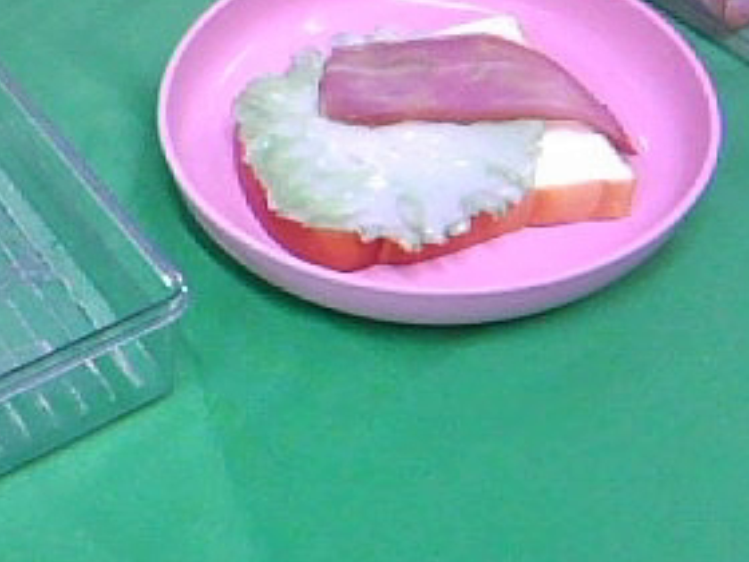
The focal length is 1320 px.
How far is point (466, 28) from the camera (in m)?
0.543
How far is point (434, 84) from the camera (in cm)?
50.9
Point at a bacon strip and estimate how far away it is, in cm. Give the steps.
Location: (466, 76)
Edges: (324, 69), (595, 96)
Size in pixels = √((595 - 324)² + (96 - 69)²) = 272 px
Actual size ≈ 10.5 cm
Depth = focal length · actual size / size in pixels = 1320 · 10.5 / 272 = 51.0 cm
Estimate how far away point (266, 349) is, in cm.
47.1
